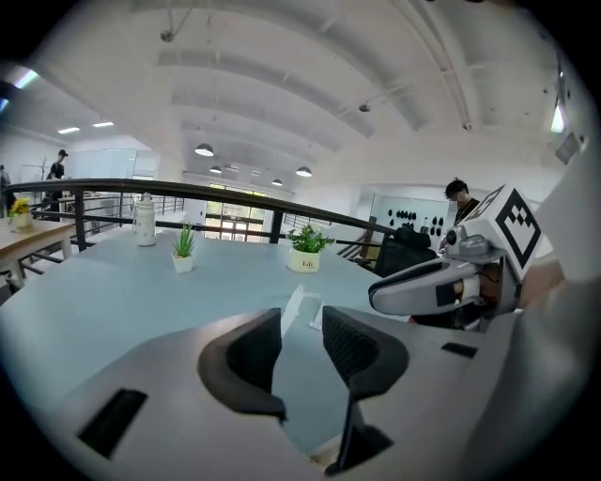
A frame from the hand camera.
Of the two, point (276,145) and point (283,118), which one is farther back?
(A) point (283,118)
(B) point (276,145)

B

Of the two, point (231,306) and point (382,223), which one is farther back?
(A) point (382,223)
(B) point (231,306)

A

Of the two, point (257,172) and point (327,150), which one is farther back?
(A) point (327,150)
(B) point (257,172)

B

